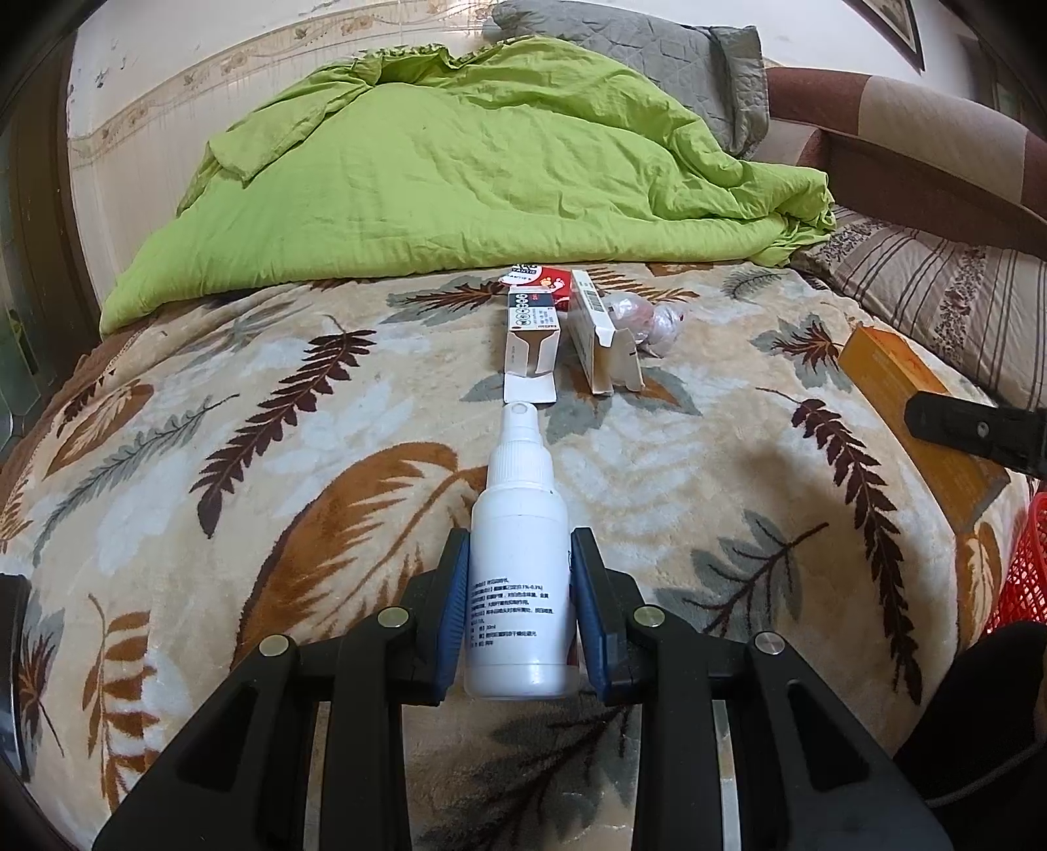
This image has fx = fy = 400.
Scanning this photo from top to bottom, which do you reach first, the white spray bottle at (519, 577) or the crumpled plastic wrapper at (645, 318)? Answer: The crumpled plastic wrapper.
If the only one of the white spray bottle at (519, 577) and the crumpled plastic wrapper at (645, 318) left unmoved is the one nearest the lens, is the crumpled plastic wrapper at (645, 318) left unmoved? Answer: No.
If a depth image from this camera shows near things brighter, would the crumpled plastic wrapper at (645, 318) appear darker than the white spray bottle at (519, 577)? Answer: Yes.
